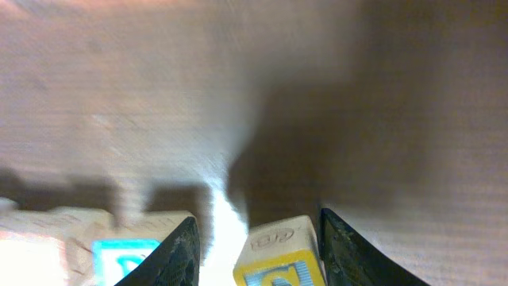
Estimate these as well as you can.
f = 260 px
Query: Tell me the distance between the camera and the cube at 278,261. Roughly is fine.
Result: It's about 8 centimeters away.
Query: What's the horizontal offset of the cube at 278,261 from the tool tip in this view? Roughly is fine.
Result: Just about 1 centimeter to the right.
